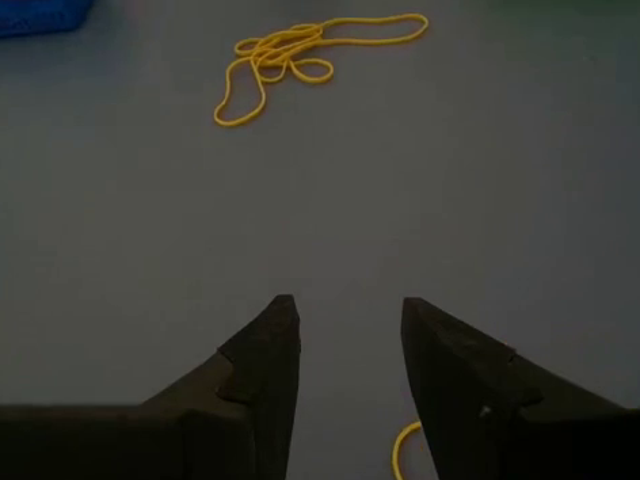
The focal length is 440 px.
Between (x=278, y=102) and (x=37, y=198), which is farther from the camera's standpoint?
(x=278, y=102)

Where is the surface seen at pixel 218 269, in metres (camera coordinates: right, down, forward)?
(-0.053, 0.015, 0.231)

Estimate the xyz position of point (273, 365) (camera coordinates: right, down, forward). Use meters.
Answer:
(-0.008, 0.020, 0.071)

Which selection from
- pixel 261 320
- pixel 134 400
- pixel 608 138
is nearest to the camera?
pixel 261 320

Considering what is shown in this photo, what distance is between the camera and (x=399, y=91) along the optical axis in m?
0.316

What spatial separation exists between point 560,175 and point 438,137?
0.246 feet

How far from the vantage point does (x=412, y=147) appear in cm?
27.8

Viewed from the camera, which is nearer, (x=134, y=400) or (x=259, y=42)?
(x=134, y=400)

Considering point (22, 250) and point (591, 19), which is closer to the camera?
point (22, 250)

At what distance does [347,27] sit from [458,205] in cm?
21.8

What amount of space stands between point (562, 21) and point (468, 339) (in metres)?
0.382

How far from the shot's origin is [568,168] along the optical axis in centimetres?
25.7

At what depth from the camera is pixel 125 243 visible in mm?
246

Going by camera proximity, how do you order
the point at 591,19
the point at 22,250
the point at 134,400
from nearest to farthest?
the point at 134,400 < the point at 22,250 < the point at 591,19

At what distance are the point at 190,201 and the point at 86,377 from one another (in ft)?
0.368

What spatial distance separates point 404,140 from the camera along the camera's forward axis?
283 mm

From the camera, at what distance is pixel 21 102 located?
34.6 cm

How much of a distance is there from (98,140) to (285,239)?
0.169 meters

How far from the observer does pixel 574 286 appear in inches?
8.25

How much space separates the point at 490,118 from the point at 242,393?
28.0 cm

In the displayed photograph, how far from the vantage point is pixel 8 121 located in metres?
0.331

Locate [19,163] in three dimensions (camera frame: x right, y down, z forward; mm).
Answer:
(-207, -53, 299)

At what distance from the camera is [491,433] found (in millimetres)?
65
